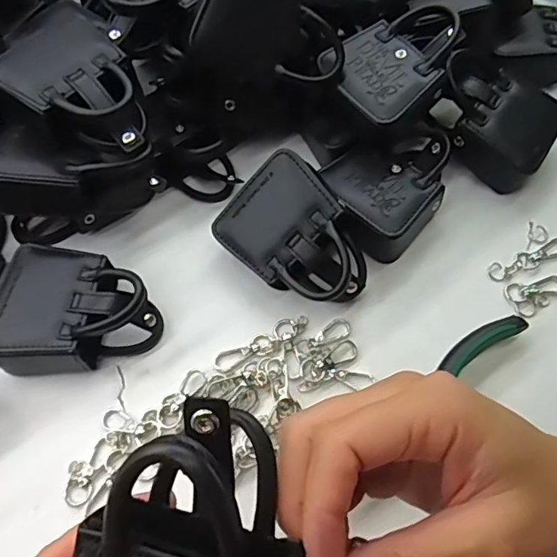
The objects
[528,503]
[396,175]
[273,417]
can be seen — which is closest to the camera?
[528,503]

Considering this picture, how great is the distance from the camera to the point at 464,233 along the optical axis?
0.38 metres

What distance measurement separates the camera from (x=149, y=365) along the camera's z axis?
34.0 centimetres

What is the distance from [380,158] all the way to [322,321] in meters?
0.12

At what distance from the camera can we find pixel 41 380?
1.107 ft

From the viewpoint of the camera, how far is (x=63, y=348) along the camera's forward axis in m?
0.31

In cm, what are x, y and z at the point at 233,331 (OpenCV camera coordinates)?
(-2.9, 3.4, 34.9)

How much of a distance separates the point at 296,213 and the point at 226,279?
71mm

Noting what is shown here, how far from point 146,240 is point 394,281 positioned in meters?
0.18

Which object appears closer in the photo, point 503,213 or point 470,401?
point 470,401

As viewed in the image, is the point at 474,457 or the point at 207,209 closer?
the point at 474,457

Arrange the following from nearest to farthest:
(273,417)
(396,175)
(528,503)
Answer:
1. (528,503)
2. (273,417)
3. (396,175)

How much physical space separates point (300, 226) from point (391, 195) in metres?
0.07

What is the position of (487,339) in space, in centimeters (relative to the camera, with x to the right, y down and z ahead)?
(12.8, 3.7, 33.0)

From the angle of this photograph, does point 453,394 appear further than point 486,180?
No

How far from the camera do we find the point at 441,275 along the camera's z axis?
37.2 centimetres

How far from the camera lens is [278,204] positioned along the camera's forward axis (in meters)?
0.34

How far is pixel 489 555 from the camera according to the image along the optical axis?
161 mm

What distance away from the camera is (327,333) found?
0.34m

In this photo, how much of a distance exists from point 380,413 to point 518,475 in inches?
1.86

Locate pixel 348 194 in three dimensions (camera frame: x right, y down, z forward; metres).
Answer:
(0.047, -0.057, 0.358)

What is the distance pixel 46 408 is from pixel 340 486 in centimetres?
23.2

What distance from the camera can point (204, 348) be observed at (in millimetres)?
344
